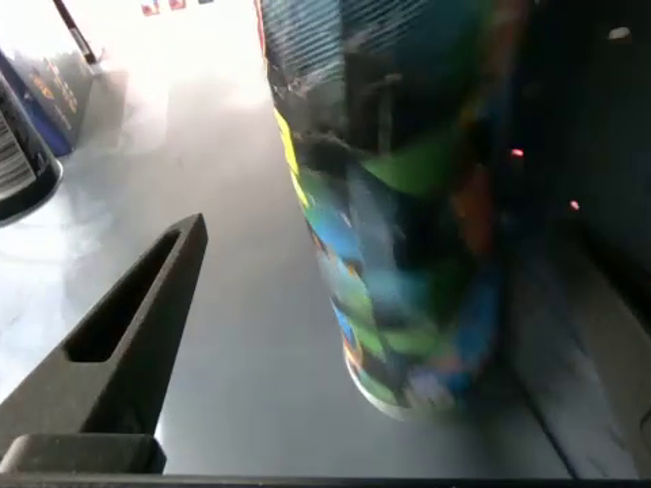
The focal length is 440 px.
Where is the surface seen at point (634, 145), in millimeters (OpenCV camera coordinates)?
(62, -20, 86)

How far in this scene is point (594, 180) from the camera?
0.099 meters

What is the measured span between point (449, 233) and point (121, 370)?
0.080 m

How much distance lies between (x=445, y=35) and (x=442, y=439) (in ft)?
0.538

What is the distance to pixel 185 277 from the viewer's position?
10.9 centimetres

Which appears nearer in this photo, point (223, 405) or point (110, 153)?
point (223, 405)

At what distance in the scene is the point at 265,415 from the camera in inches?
8.22

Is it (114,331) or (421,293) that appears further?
(421,293)

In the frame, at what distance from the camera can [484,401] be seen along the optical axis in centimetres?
19.1

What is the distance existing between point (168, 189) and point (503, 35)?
29.6 cm

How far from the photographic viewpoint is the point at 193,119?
40.2cm

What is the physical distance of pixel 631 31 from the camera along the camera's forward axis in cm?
7.7

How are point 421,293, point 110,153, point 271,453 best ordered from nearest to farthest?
point 421,293 → point 271,453 → point 110,153

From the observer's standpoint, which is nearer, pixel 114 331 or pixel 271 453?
pixel 114 331

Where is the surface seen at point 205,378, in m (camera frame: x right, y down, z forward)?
(-0.060, 0.068, 0.227)

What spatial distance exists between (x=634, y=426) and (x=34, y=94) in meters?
0.400

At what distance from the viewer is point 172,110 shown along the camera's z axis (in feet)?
1.383

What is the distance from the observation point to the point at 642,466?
80 mm

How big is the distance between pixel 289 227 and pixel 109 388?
22.0cm

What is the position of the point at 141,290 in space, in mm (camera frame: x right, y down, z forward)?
(-40, 10, 98)

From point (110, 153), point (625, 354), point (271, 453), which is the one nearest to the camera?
point (625, 354)

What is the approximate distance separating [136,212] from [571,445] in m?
0.298

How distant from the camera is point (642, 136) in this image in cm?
8.3
